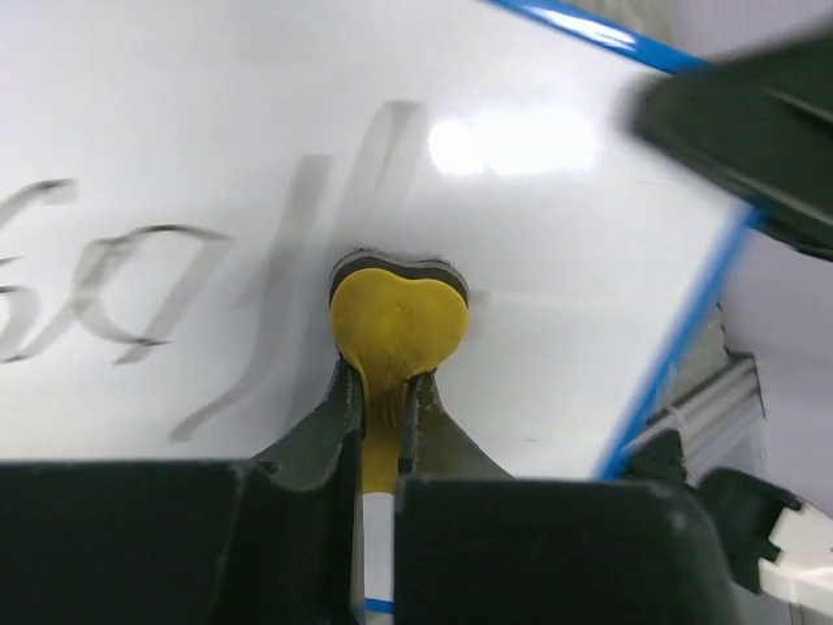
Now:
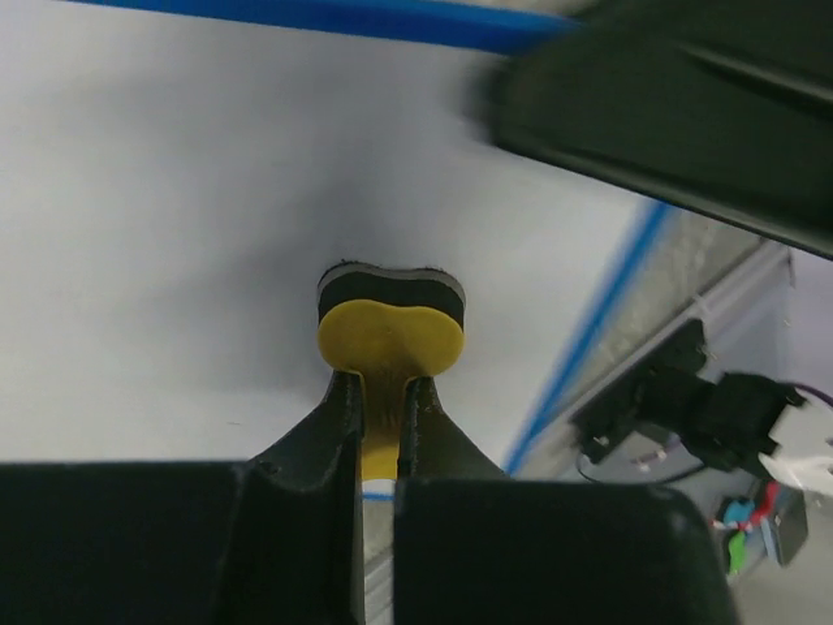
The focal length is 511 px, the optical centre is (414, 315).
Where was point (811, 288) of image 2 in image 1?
[782, 418]
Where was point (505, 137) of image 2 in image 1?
moved
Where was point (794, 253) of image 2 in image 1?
[761, 382]
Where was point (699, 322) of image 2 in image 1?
[676, 433]
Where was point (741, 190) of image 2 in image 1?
moved
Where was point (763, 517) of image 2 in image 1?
out of view
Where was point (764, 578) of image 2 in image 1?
out of view
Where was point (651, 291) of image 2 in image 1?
hidden
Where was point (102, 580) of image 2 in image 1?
on the gripper
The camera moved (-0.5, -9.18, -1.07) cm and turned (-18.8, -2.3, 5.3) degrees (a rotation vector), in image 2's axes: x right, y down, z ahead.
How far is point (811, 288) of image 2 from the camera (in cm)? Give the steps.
In image 1: (782, 418)
Lens distortion: small
Without the rotation = (782, 418) rotated by (18.8, 2.3, -5.3) degrees = (814, 213)
Shift in y = 213 - 288 = -75 px
Pixels from centre = 213 - 315 = -102 px
Depth = (focal length * move down - pixels from centre * move ahead) / shift = (511 * (-9.18) - (-102) * (-1.07)) / (-75) = (-4690.98 - 109.14) / (-75) = -4800.12 / (-75) = 64.0 cm
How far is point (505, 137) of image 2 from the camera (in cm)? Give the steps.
In image 1: it moved, so can't triangulate
Depth by eye: about 8.6 cm
